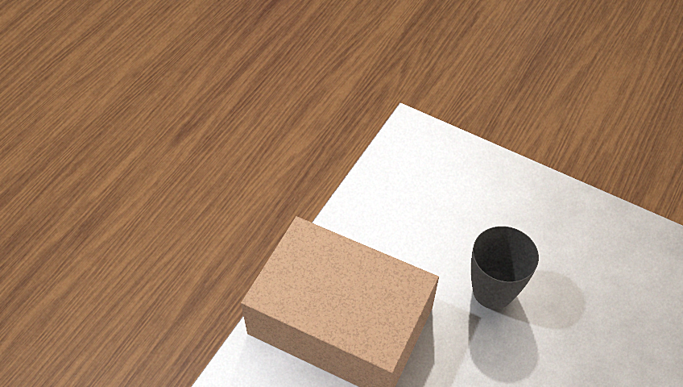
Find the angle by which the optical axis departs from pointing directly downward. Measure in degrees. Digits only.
36
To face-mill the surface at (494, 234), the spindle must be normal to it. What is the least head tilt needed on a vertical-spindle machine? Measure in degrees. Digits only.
86
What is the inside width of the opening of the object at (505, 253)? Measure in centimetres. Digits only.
8.3
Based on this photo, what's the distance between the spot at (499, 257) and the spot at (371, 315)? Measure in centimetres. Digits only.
22.5
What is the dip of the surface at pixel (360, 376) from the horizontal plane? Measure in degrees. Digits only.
90
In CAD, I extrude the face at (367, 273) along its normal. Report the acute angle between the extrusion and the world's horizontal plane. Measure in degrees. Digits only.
90
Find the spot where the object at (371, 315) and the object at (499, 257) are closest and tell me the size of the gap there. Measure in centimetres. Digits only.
4.9
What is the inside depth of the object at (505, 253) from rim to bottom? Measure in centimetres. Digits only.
9.5
